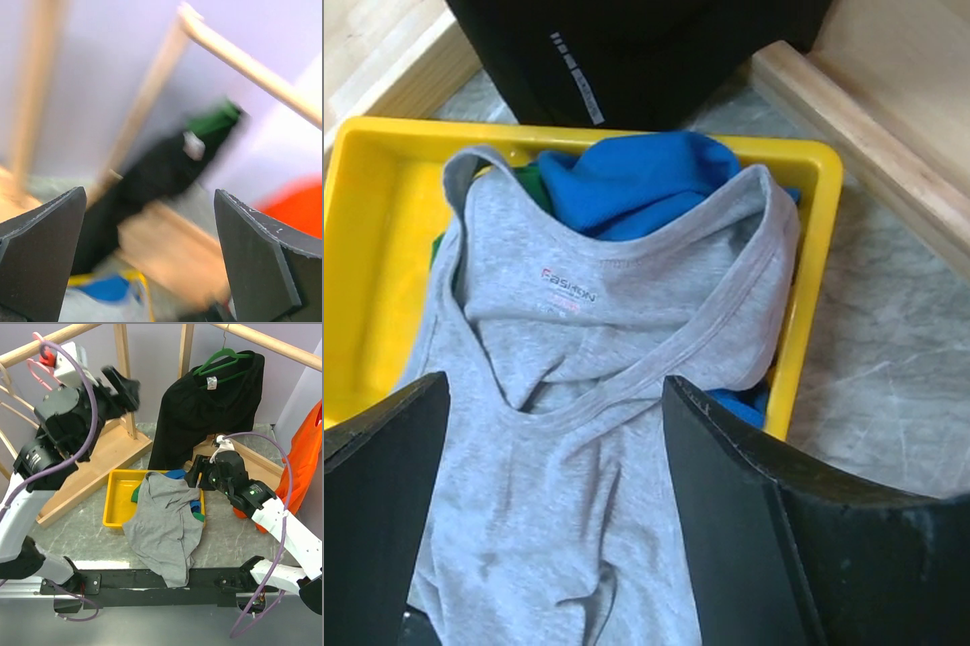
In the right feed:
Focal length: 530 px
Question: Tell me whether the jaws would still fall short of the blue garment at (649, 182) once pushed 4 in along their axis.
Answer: Yes

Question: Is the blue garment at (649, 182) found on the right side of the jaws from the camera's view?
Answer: Yes

